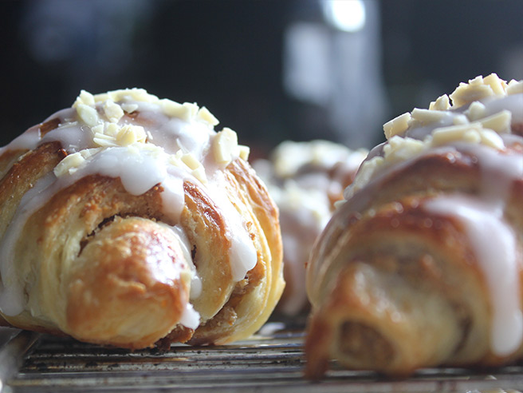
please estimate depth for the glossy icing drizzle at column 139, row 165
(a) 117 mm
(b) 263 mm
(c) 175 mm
(b)
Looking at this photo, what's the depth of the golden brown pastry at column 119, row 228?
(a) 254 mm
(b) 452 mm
(a)
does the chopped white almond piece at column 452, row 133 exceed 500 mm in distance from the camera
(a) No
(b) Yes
(a)
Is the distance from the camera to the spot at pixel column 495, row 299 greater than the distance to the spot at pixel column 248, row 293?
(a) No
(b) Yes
(a)
